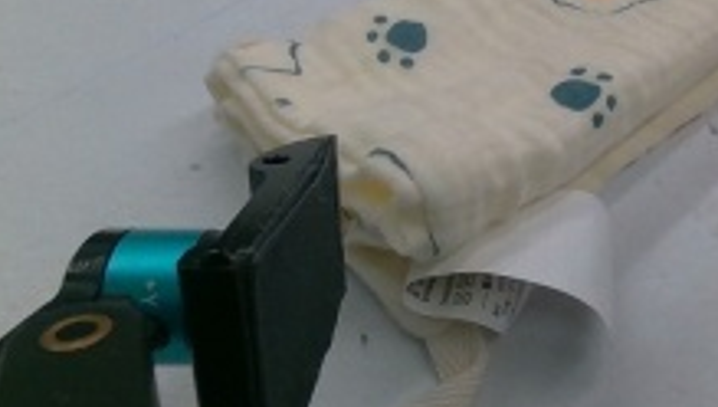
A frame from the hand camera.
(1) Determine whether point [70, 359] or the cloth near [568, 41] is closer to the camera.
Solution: Point [70, 359].
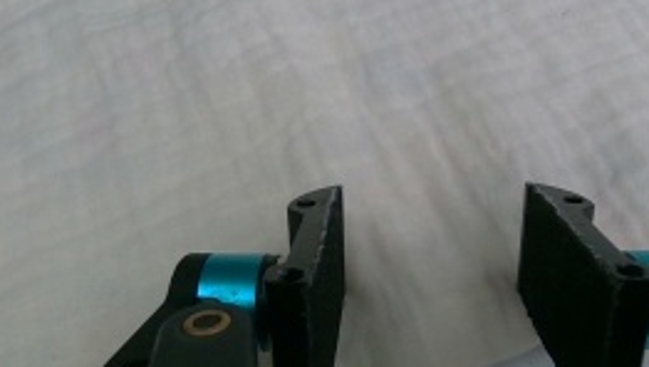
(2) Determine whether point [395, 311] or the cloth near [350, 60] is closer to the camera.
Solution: Point [395, 311].
